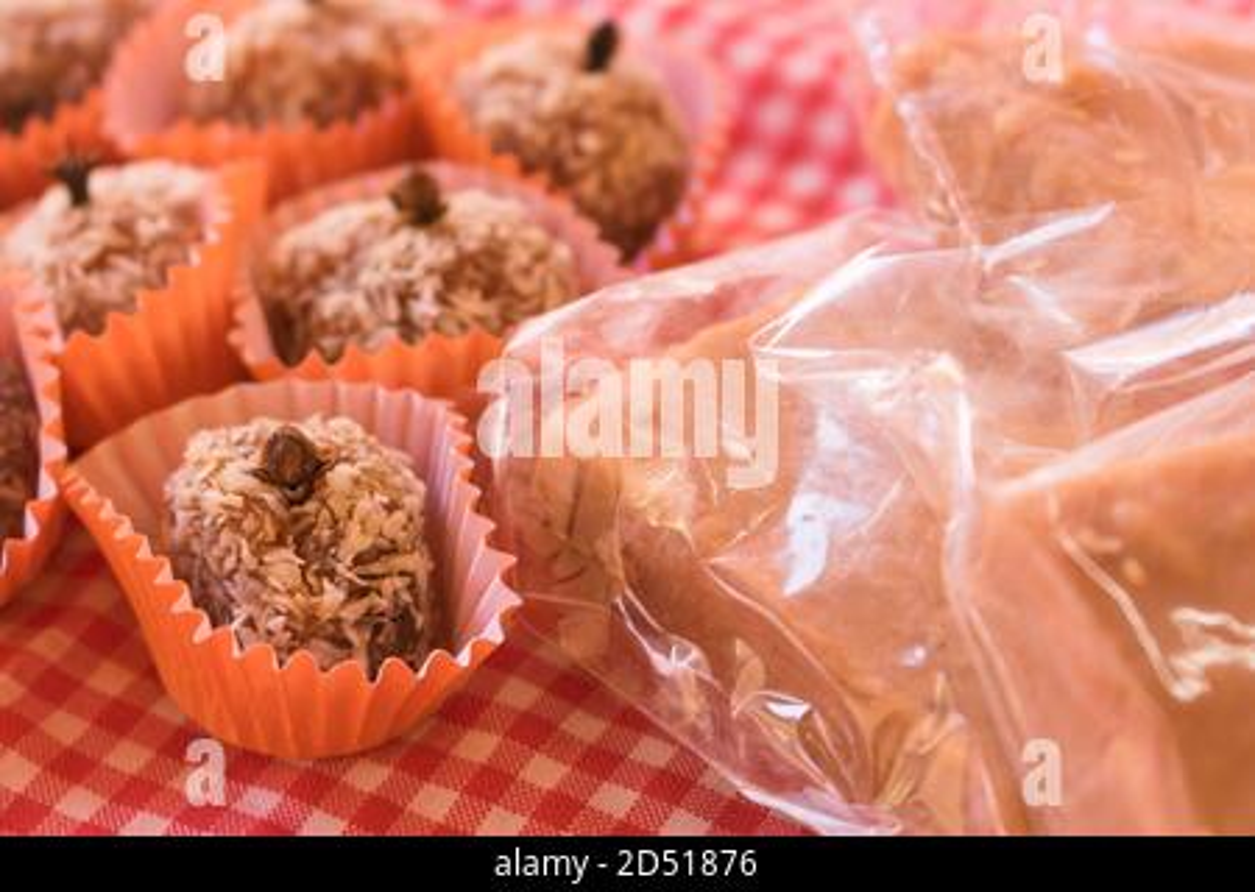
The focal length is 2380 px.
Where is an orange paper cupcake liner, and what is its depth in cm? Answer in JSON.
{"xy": [255, 673], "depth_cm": 21.8}
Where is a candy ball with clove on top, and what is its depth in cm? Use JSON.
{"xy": [411, 271], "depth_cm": 25.4}
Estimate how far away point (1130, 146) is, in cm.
25.8
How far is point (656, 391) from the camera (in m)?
0.232
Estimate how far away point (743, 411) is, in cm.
22.8
